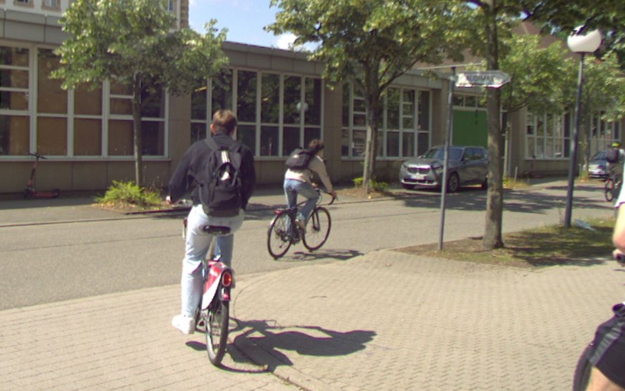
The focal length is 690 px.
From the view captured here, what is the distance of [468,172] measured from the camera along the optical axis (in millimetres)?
26989

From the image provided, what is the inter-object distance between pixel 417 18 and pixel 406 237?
8799 mm

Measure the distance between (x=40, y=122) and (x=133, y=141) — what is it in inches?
124

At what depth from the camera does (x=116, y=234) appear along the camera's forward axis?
1403 centimetres

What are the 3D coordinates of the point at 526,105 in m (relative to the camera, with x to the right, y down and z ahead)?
(9.06, -3.84, 32.38)

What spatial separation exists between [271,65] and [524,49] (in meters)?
11.9

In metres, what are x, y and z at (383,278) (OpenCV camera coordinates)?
(0.91, 1.08, 9.83)

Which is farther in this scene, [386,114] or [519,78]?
[519,78]

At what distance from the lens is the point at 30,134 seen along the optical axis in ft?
57.8

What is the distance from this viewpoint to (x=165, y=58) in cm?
1530

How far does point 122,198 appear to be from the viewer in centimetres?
1640

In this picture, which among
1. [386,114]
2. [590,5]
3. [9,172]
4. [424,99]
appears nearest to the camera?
[590,5]

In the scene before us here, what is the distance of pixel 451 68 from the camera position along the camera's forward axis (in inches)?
871

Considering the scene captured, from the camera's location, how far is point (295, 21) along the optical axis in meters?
23.0

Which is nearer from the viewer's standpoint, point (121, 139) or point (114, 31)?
point (114, 31)

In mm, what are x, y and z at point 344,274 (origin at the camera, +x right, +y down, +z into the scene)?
(427, 1092, 10246)

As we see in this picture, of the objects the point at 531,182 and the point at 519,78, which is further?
the point at 531,182

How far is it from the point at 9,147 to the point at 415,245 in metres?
10.7

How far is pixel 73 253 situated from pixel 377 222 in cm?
914

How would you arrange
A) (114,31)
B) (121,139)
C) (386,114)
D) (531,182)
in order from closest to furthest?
(114,31), (121,139), (386,114), (531,182)

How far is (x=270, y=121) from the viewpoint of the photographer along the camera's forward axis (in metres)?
27.0

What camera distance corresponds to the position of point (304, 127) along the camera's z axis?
26.2m

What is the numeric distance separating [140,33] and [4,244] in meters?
5.85
